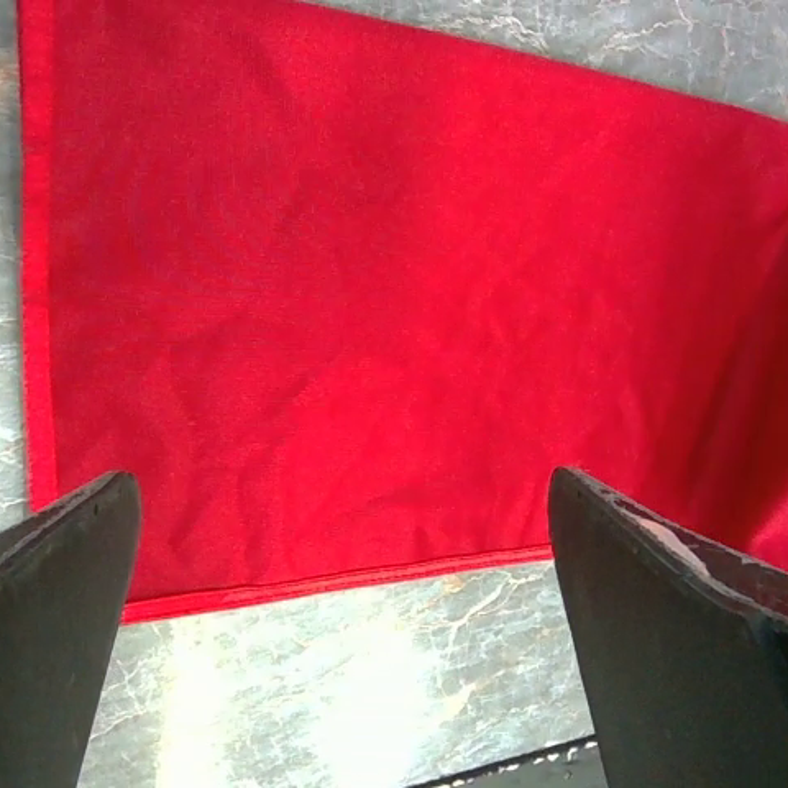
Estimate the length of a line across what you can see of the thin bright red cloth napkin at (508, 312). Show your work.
True size: about 23.7 cm
Edge pixels: (505, 50), (511, 559)
Apparent size = sqrt((511 - 505)^2 + (559 - 50)^2) = 509 px
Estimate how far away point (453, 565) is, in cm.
35.0
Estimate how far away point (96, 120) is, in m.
0.215
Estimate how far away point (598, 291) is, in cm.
32.7
